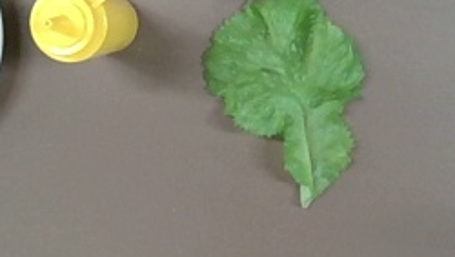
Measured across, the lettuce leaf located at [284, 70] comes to 6 in.
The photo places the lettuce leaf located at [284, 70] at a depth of 22 in.
